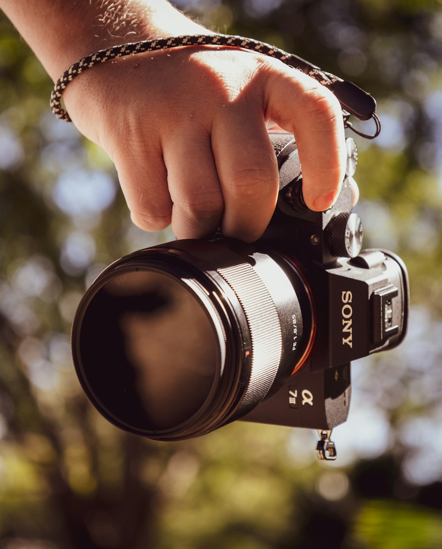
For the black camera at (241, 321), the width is 10 cm.
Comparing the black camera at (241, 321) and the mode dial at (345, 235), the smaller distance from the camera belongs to the black camera.
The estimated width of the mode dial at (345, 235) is 2 cm.
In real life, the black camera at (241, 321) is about 14 cm long.
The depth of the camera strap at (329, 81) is 40 cm.
